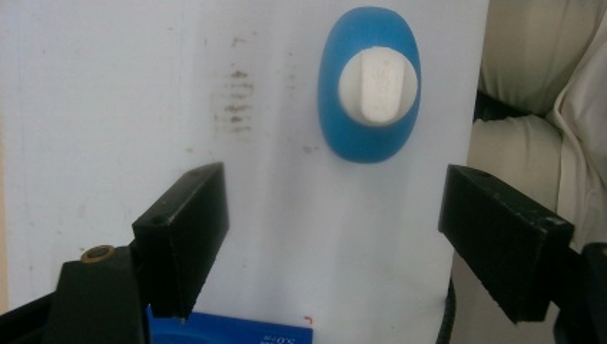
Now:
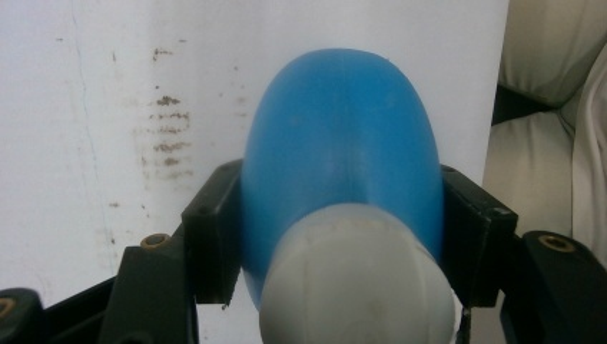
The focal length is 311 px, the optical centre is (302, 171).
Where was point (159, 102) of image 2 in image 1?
[233, 75]
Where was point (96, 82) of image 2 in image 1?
[190, 59]
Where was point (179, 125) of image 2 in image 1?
[245, 92]
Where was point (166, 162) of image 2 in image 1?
[232, 119]
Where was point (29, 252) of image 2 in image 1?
[119, 184]
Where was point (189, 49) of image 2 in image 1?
[259, 39]
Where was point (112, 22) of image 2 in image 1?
[208, 18]
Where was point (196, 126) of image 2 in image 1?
[257, 94]
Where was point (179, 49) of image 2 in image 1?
[252, 39]
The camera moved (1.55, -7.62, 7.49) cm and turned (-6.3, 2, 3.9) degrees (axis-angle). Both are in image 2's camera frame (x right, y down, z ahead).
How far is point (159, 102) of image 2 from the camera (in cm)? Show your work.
In image 1: (233, 75)
Lens distortion: small
With the camera's turn undone = (233, 75) rotated by (6.3, -2, -3.9) degrees = (211, 41)
Shift in y = 41 − 102 = -61 px
Pixels from centre = 41 − 171 = -130 px
Depth = (focal length × move down − pixels from centre × move ahead) ÷ shift = (311 × (-7.62) − (-130) × 7.49) ÷ (-61) = (-2369.82 − (-973.7)) ÷ (-61) = -1396.12 ÷ (-61) = 22.9 cm
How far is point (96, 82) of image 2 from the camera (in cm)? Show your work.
In image 1: (190, 59)
Lens distortion: small
With the camera's turn undone = (190, 59) rotated by (6.3, -2, -3.9) degrees = (163, 26)
Shift in x = 163 − 96 = 67 px
Pixels from centre = 163 − 302 = -139 px
Depth = (focal length × move right − pixels from centre × move ahead) ÷ shift = (311 × 1.55 − (-139) × 7.49) ÷ 67 = (482.05 − (-1041.11)) ÷ 67 = 1523.16 ÷ 67 = 22.7 cm
